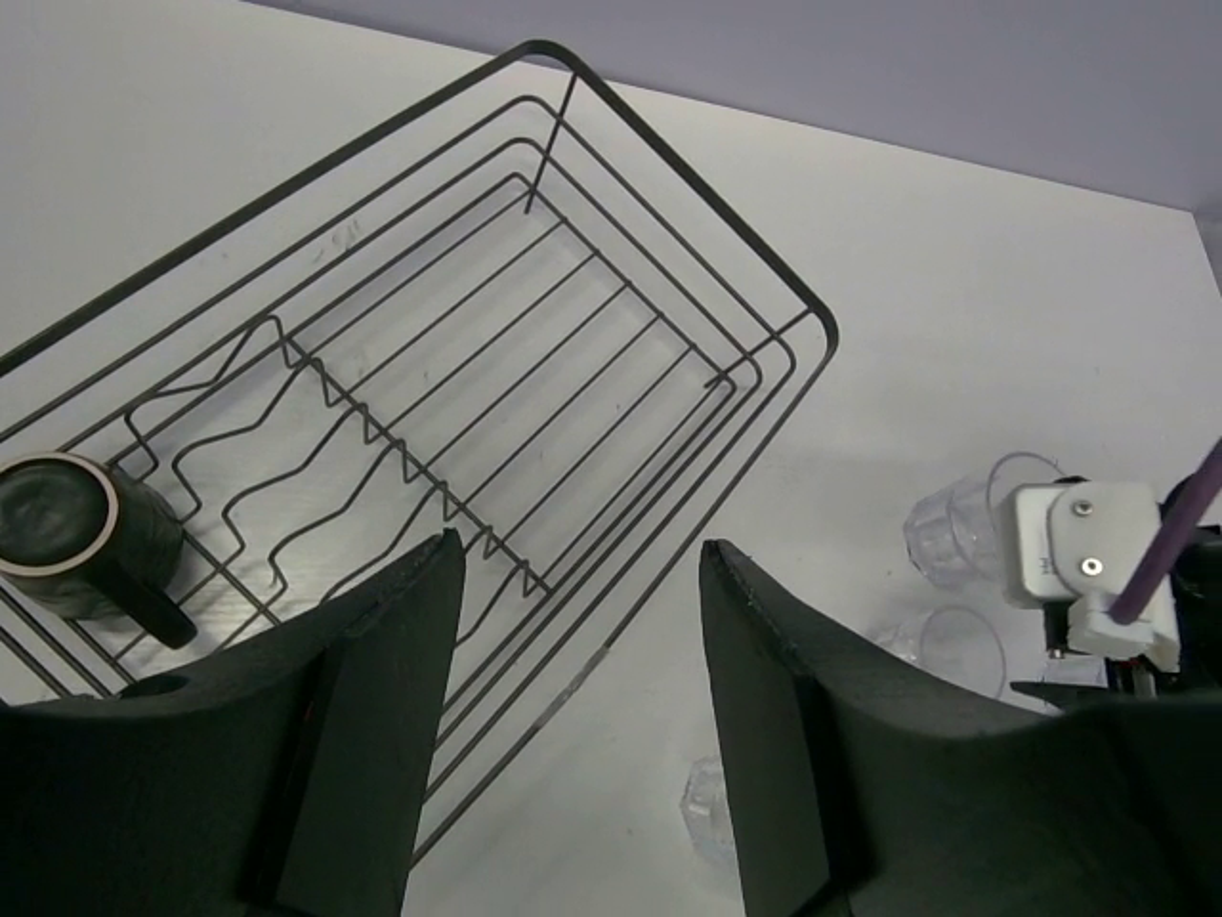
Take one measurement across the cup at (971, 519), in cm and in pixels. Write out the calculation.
Real size ≈ 10.6 cm
Opposite edges: (935, 582), (1010, 453)
Size in pixels = √((1010 - 935)² + (582 - 453)²) = 149 px
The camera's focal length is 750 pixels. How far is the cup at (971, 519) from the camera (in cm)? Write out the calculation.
Depth = focal length × real size / size in pixels = 750 × 10.6 / 149 = 53.4 cm
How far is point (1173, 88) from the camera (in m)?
0.628
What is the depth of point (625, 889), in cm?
41.0
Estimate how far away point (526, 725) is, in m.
0.420
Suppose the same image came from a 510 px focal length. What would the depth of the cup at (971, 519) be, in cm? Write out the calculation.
Depth = focal length × real size / size in pixels = 510 × 10.6 / 149 = 36.3 cm
